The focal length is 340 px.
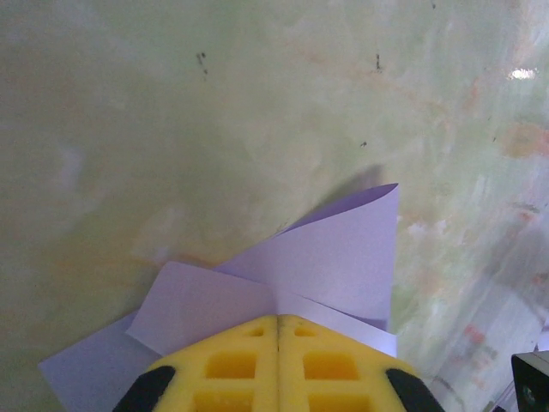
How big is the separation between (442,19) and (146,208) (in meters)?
0.106

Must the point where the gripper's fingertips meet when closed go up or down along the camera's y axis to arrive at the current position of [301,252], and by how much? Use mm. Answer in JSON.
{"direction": "up", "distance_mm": 17}

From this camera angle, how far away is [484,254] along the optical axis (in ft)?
0.685

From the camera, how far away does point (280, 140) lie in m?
0.077

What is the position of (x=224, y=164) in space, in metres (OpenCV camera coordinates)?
(-0.010, -0.008, 0.069)

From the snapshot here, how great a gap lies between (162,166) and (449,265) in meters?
0.163

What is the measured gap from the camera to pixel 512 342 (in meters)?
0.393

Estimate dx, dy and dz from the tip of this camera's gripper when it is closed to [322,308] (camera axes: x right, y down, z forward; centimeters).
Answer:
(1.3, 0.1, 0.5)

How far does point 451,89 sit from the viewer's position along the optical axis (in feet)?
0.399

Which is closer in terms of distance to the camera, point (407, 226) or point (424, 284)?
point (407, 226)

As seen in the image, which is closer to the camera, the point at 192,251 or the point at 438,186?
the point at 192,251

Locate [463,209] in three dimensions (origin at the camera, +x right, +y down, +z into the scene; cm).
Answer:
(9.3, 0.2, 16.4)

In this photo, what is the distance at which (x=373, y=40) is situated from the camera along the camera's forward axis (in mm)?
87

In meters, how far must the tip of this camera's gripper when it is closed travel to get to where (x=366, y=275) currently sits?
0.034

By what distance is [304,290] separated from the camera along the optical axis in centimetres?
9.4

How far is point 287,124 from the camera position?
0.077 meters

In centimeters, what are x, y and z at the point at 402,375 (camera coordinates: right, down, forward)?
(2.4, 3.1, 6.1)

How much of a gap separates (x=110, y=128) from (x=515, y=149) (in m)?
0.213

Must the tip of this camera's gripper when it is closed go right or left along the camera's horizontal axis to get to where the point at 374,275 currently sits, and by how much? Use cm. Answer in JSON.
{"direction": "right", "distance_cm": 3.3}

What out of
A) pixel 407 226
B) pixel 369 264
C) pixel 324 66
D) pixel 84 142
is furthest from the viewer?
pixel 407 226

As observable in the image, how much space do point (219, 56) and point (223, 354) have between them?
2.35 inches

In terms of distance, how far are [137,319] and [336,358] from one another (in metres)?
0.042

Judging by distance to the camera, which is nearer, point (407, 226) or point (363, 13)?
point (363, 13)

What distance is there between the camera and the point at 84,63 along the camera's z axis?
0.049 meters

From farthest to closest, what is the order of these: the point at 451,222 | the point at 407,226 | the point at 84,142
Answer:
the point at 451,222 → the point at 407,226 → the point at 84,142

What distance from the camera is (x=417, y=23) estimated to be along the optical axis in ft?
0.319

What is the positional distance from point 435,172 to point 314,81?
0.256 ft
